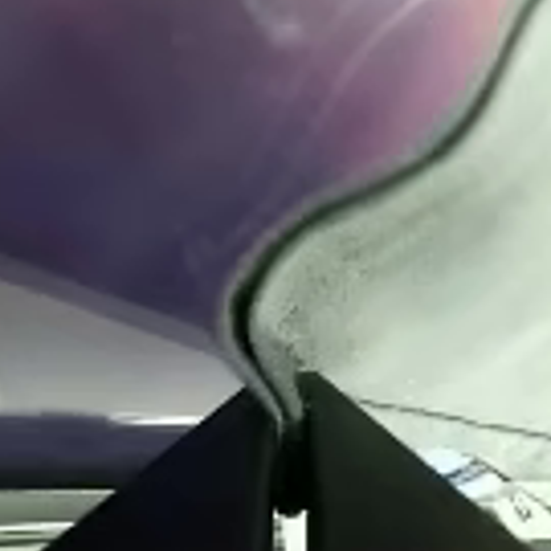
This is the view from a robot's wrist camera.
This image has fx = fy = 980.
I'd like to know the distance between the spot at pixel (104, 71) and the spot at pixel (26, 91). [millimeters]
10 mm
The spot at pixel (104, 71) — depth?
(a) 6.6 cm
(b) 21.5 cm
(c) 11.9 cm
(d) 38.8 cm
c
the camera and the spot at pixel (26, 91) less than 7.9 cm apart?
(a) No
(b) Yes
a
